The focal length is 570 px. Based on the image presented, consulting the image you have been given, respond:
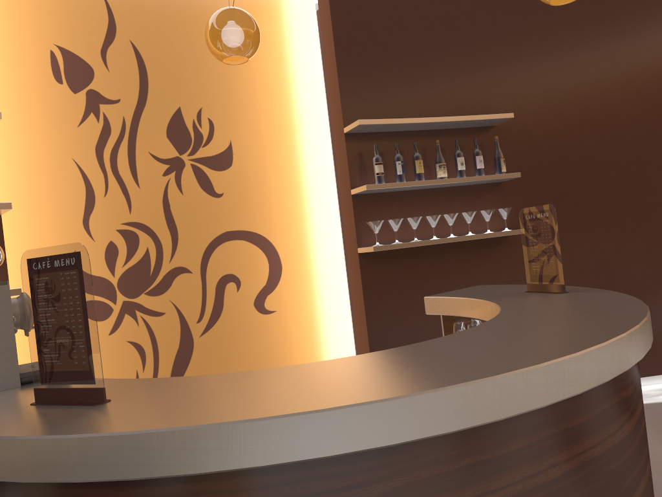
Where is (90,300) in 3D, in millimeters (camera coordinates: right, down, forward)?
(-611, 132, 1459)

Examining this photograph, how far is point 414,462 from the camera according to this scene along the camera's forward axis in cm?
125

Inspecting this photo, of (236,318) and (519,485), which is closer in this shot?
(519,485)

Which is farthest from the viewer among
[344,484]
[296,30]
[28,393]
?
[296,30]

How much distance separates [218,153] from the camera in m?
4.43

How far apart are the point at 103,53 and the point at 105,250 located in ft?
4.58

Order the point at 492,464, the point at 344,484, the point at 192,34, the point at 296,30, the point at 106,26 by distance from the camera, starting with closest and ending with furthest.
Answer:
the point at 344,484 → the point at 492,464 → the point at 106,26 → the point at 192,34 → the point at 296,30

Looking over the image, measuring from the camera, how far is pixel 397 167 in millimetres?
4092

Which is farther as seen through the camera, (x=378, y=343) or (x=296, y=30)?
(x=296, y=30)

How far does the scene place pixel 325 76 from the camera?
5.69m

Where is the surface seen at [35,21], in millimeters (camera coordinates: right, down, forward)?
(-1979, -1519, 3844)

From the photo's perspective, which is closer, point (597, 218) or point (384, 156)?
point (384, 156)

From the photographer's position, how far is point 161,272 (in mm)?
4163

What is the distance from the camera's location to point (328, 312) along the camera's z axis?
4837 mm

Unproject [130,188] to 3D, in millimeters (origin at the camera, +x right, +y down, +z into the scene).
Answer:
(-1431, -426, 4088)

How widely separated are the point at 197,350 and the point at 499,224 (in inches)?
98.7

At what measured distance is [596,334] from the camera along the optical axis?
1605mm

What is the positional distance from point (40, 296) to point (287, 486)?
0.85m

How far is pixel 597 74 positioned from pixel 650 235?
1379mm

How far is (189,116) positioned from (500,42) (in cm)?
250

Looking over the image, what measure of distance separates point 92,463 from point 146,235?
122 inches

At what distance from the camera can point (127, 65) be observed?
4.13 meters

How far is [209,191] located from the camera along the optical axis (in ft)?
14.4
